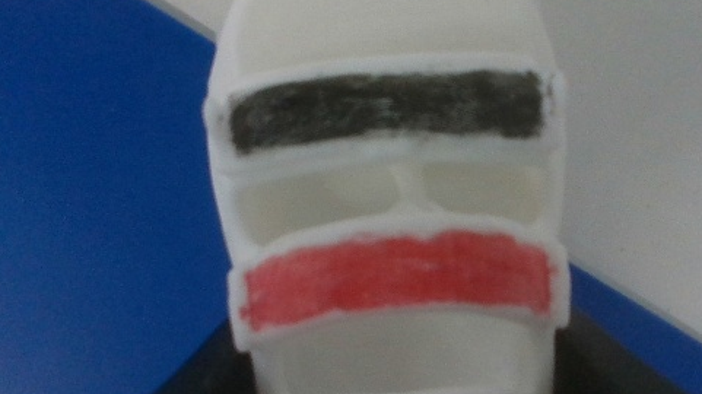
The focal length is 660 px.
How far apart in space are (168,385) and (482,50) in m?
0.063

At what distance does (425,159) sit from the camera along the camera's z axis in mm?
85

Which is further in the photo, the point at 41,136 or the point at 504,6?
the point at 41,136

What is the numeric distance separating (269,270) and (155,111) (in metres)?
0.071

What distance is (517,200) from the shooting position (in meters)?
0.090

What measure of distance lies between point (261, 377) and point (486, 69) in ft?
0.168

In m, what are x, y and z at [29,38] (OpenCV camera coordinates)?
(-0.065, -0.032, 0.139)

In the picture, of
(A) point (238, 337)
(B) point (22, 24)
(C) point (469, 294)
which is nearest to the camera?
(C) point (469, 294)

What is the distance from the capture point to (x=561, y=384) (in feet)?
0.347

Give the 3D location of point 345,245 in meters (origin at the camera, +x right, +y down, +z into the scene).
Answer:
(-0.001, 0.006, 0.082)

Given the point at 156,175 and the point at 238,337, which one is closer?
the point at 238,337

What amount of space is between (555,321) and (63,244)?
10.5 cm

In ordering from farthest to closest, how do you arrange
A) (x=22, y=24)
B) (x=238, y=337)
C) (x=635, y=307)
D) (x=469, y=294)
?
(x=635, y=307), (x=22, y=24), (x=238, y=337), (x=469, y=294)

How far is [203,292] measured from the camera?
15.3 centimetres

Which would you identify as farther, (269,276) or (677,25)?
(677,25)

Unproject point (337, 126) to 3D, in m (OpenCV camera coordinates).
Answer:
(-0.002, -0.009, 0.085)

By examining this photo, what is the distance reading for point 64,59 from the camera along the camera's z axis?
14.0 centimetres

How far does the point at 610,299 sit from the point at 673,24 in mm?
66

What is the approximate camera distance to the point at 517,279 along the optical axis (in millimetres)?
87

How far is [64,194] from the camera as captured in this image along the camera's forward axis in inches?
5.77

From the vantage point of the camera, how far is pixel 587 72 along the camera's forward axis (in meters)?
0.145

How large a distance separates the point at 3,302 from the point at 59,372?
0.066ft

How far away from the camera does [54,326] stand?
153 mm
